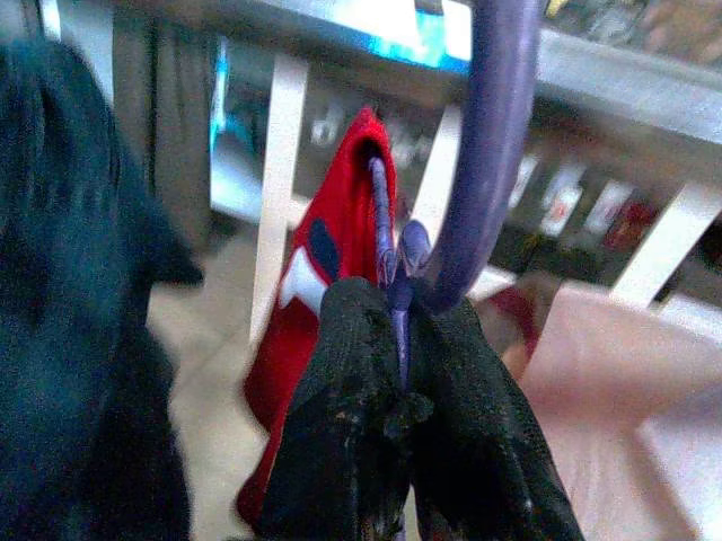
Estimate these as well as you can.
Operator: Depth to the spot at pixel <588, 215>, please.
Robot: 79.0 centimetres
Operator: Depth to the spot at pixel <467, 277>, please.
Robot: 6.1 centimetres
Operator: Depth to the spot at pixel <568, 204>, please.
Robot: 79.4 centimetres
